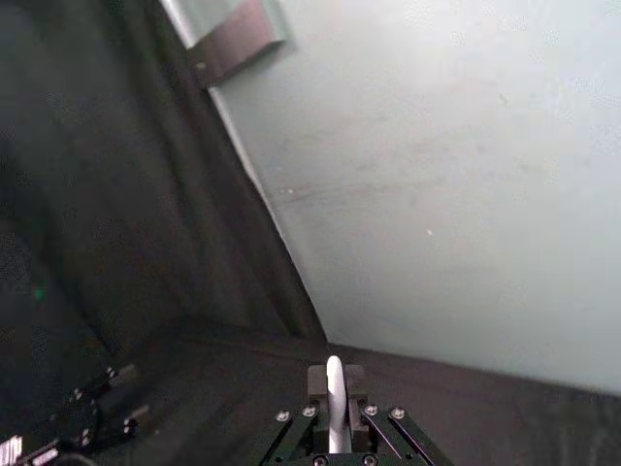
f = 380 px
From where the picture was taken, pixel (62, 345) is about 0.816 m away.
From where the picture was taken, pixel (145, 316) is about 0.927 m away.
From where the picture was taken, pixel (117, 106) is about 0.847 m away.
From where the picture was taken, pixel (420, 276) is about 0.814 m away.
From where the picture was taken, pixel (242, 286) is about 1.020 m away.
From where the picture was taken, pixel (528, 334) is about 0.729 m away.
